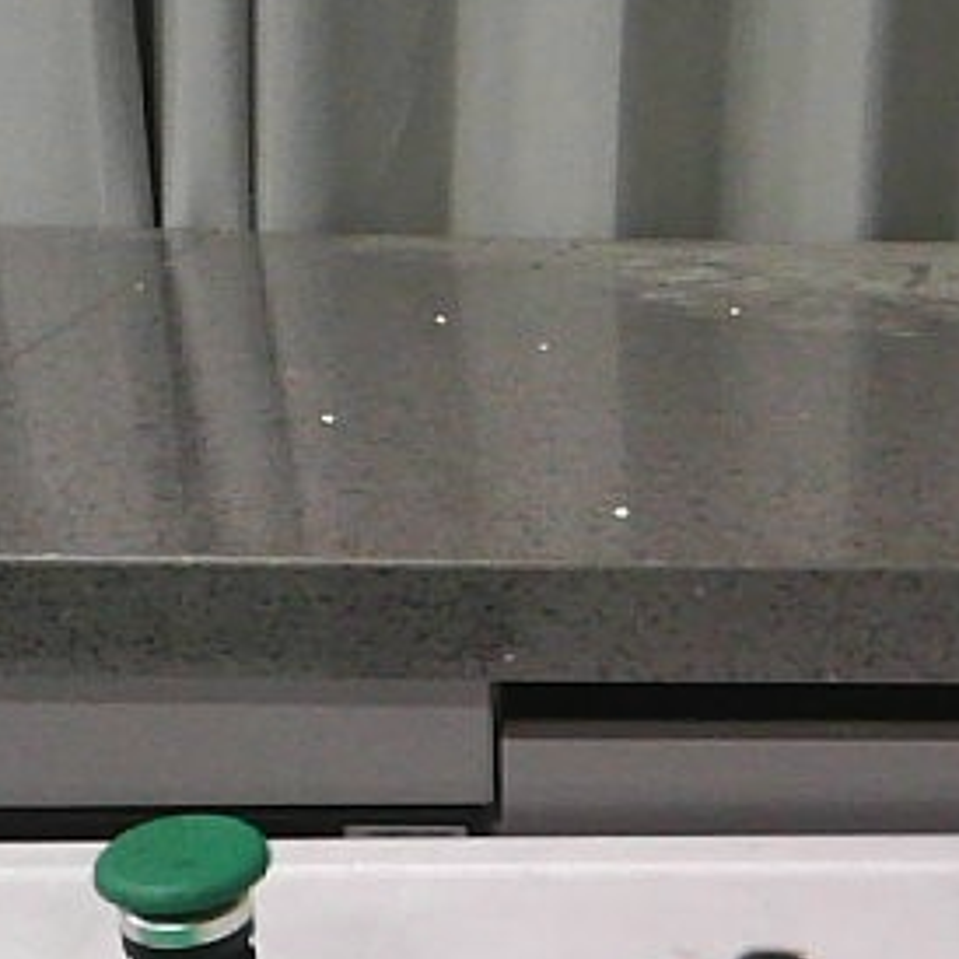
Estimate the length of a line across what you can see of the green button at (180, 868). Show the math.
Physical span ≈ 3.7 cm
Edge pixels: (96, 868), (267, 868)
Span in pixels = 267 − 96 = 171 px
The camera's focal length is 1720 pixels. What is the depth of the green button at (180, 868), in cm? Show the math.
Distance from the camera = focal length × physical span ÷ span in pixels = 1720 × 3.7 ÷ 171 = 37.2 cm
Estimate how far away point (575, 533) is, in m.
0.55
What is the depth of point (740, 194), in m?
1.16
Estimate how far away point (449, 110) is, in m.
1.16
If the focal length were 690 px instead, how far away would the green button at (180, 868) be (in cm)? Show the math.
Distance from the camera = focal length × physical span ÷ span in pixels = 690 × 3.7 ÷ 171 = 14.9 cm
